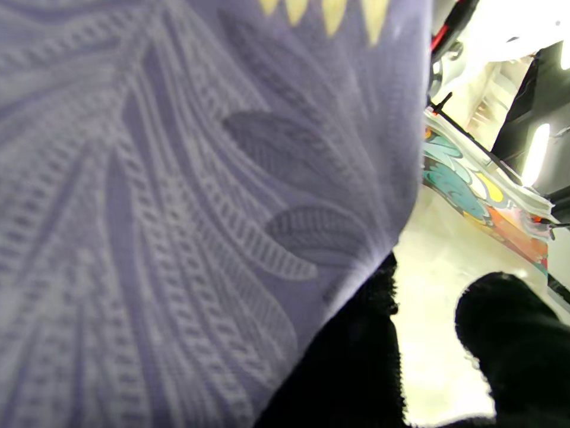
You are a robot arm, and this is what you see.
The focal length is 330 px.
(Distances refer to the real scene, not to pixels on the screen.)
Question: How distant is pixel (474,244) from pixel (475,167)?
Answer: They're about 14.8 inches apart.

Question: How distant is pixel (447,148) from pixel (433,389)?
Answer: They're about 32.3 inches apart.

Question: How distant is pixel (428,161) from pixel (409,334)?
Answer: They're about 22.8 inches apart.

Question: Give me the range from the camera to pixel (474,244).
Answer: 39.3 inches or so.

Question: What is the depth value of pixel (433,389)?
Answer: 31.5 inches or so.

